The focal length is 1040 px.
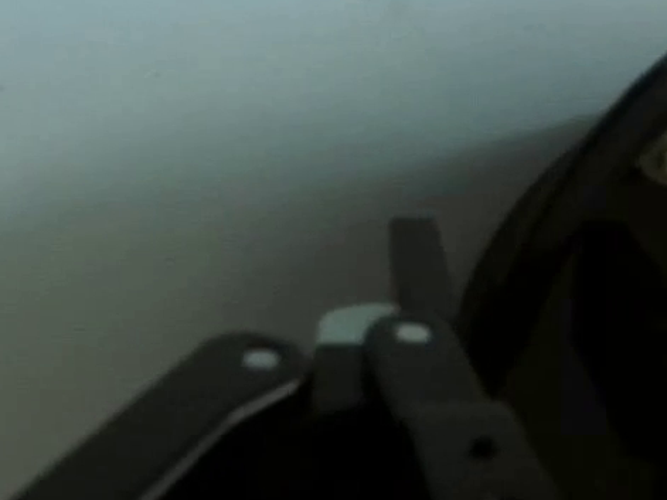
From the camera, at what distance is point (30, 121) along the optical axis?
0.172 metres

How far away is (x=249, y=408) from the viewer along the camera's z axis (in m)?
0.112

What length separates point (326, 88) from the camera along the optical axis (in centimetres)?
18.8

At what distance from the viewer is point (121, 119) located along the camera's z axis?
0.177m

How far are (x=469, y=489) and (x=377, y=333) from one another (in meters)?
0.039

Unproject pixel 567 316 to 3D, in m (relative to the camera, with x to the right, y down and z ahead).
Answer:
(0.043, 0.012, 0.192)

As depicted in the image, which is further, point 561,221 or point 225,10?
point 225,10

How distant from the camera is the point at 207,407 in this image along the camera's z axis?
0.366ft

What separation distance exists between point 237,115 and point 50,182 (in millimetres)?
34

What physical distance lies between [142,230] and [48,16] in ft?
0.131

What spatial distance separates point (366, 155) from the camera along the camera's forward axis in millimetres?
193

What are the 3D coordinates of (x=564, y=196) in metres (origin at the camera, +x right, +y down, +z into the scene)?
(0.034, -0.008, 0.156)

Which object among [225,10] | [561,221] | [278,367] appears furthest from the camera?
[225,10]

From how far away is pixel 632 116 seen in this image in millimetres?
154

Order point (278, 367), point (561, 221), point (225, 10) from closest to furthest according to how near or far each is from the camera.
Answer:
point (278, 367) < point (561, 221) < point (225, 10)

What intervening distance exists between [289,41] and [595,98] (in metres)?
0.065

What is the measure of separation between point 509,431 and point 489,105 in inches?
4.27

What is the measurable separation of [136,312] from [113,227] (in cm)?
1.6

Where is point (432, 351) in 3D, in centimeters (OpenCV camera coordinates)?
(1.2, 1.2, 12.5)

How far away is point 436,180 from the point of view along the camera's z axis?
0.654ft

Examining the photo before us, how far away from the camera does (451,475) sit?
95 mm
